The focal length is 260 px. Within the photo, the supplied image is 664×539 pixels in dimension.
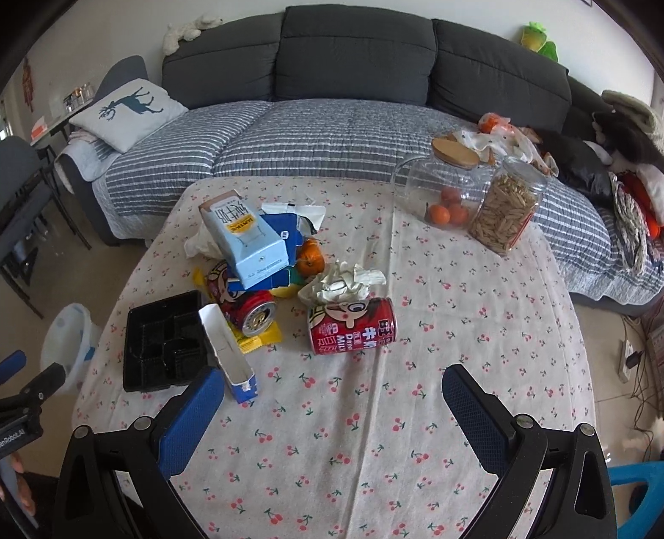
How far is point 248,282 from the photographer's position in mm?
222

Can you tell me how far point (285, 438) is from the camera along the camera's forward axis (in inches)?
8.37

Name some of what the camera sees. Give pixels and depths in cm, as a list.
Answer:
- table [481, 334]: 28.4 cm
- yellow wrapper [257, 338]: 27.6 cm
- pale blue box [249, 241]: 22.0 cm

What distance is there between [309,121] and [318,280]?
1.655 feet

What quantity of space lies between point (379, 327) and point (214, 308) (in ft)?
0.54

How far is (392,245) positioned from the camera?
0.38 m

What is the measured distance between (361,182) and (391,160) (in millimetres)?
81

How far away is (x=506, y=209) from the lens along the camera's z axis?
33.5cm

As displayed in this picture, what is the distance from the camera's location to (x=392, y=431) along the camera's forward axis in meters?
0.21

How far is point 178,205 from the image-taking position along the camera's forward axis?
0.47 metres

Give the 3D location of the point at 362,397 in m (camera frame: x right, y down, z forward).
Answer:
(0.031, 0.127, 0.238)

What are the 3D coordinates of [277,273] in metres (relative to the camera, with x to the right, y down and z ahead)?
(-0.051, 0.004, 0.243)

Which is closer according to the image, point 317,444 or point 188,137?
point 317,444

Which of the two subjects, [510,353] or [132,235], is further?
[132,235]

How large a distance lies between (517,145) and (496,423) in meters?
0.83

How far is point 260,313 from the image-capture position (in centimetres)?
25.8

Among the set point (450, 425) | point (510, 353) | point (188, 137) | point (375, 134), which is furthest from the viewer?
point (188, 137)

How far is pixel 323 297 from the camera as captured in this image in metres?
0.28
